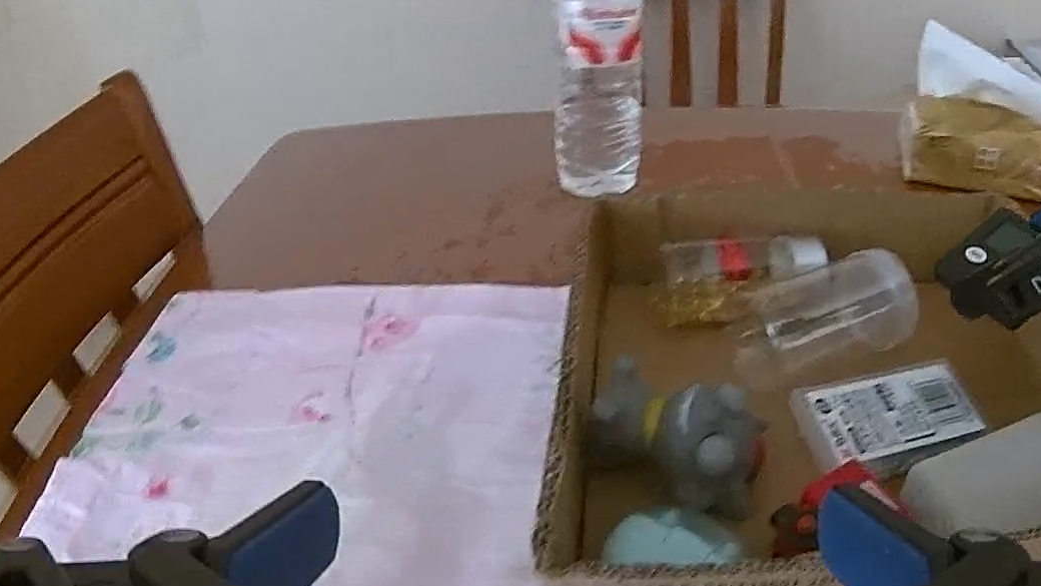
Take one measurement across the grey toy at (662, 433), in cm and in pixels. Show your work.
Real size ≈ 7.2 cm
Edges: (589, 414), (761, 460)
Size in the image = √((761 - 589)² + (460 - 414)²) = 178 px
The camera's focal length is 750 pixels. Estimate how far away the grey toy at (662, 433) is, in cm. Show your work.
Depth = focal length × real size / size in the image = 750 × 7.2 / 178 = 30.3 cm
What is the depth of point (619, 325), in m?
0.408
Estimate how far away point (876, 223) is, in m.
0.407
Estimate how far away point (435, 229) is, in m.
0.528
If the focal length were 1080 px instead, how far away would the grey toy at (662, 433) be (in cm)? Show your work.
Depth = focal length × real size / size in the image = 1080 × 7.2 / 178 = 43.7 cm
